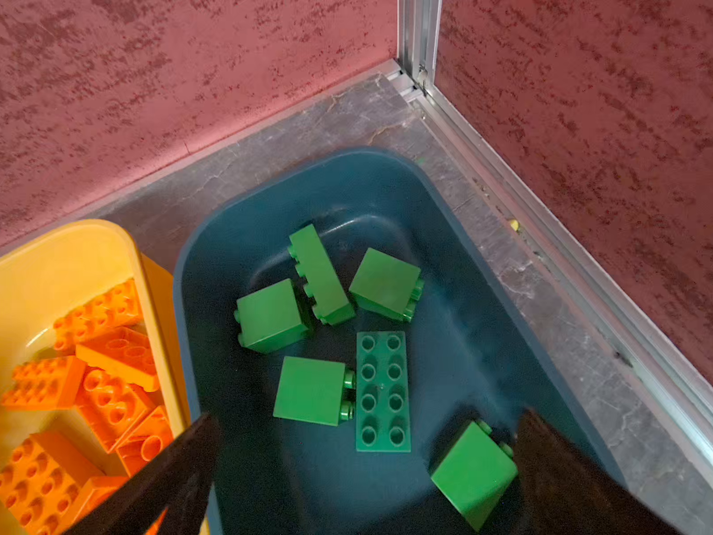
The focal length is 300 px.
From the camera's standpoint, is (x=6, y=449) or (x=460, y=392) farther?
(x=6, y=449)

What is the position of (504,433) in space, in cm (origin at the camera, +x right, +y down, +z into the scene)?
(9.0, 9.4, 18.3)

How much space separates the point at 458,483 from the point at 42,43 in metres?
0.388

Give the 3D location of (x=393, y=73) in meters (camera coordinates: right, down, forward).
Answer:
(0.044, -0.213, 0.346)

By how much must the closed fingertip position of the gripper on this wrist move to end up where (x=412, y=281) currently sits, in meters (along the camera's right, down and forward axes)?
(0.035, -0.040, 0.098)

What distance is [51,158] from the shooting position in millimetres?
277

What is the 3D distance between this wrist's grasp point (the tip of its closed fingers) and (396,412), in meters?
0.088

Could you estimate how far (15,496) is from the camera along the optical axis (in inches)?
7.45

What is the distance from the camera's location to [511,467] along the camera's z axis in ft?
0.550

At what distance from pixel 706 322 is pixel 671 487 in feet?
0.363

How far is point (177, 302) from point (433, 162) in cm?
22.2

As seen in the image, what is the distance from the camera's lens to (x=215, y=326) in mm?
191

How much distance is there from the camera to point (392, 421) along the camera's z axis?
0.177 meters

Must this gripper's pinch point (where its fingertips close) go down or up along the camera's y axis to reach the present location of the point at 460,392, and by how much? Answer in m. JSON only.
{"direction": "down", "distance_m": 0.027}

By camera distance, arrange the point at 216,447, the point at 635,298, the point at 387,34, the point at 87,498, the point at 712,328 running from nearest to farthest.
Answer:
the point at 216,447 → the point at 87,498 → the point at 712,328 → the point at 635,298 → the point at 387,34

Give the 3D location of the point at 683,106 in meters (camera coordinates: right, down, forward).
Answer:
(0.184, -0.085, 0.163)

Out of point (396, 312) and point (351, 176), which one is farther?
point (351, 176)

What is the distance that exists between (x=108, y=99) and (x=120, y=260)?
137 millimetres

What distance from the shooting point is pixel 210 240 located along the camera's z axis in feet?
0.638

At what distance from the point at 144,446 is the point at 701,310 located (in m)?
0.376

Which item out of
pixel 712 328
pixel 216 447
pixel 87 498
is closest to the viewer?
pixel 216 447

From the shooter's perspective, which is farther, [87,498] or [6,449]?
[6,449]

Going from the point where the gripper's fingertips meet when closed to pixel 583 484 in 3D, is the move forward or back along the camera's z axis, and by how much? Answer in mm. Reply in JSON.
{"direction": "back", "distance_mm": 30}

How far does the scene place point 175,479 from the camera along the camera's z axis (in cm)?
7.7

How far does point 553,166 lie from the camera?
26.3 cm

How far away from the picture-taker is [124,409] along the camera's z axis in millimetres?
209

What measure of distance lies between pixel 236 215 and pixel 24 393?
0.189m
